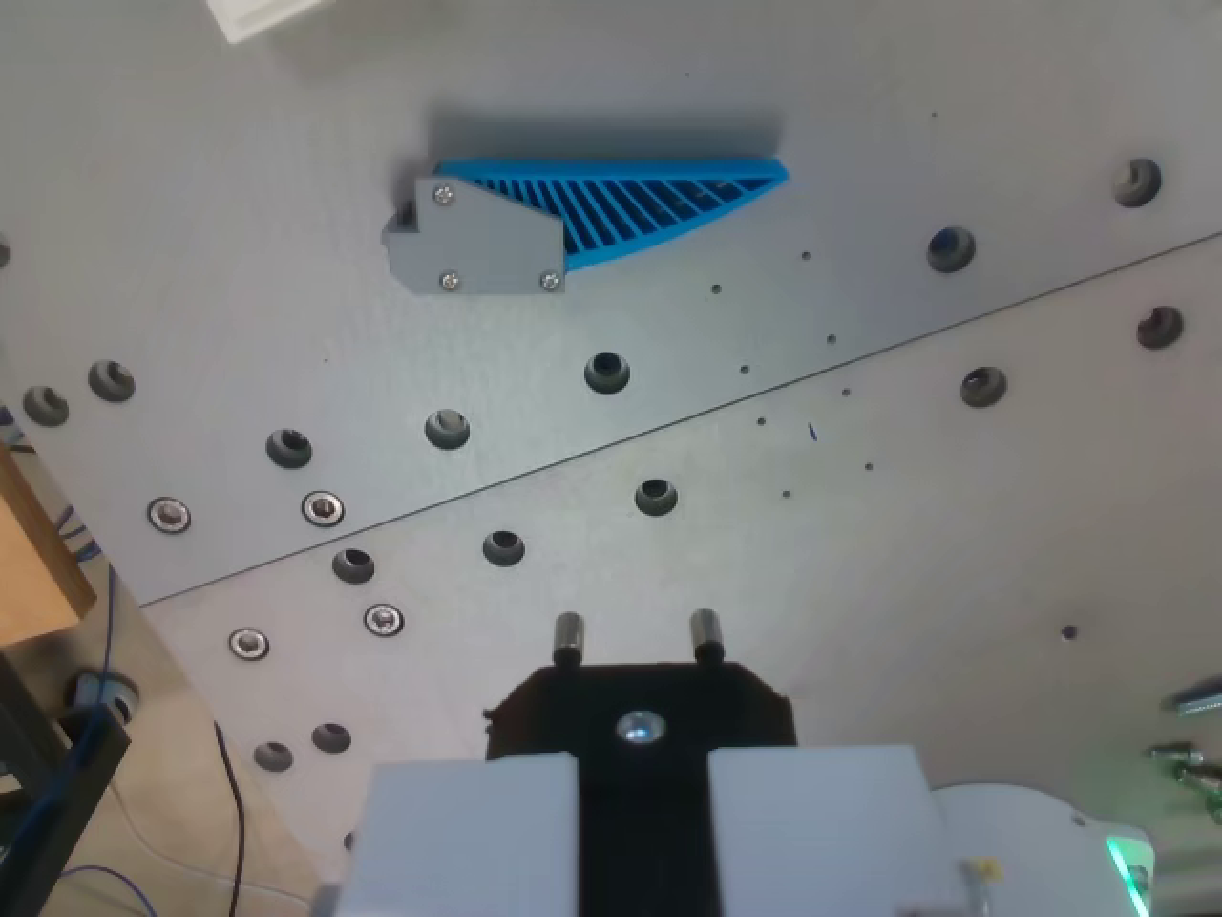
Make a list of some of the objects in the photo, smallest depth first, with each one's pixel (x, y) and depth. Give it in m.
- metal fitting: [321, 509], 0.496 m
- metal fitting: [167, 514], 0.496 m
- metal fitting: [382, 619], 0.522 m
- metal fitting: [247, 642], 0.527 m
- metal fitting: [1179, 753], 0.568 m
- white plastic object: [1047, 858], 0.585 m

